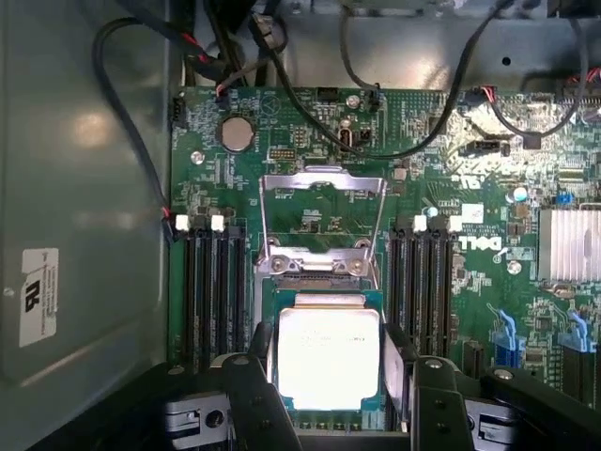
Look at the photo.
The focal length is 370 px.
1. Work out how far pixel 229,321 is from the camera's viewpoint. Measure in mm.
About 226 millimeters.
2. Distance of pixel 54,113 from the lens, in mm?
About 127 millimeters.
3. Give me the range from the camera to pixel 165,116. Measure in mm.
About 221 millimeters.
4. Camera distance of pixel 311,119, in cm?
About 19.9 centimeters.
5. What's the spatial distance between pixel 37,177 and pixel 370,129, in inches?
About 6.5 inches.
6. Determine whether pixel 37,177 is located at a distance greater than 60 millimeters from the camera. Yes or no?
Yes.
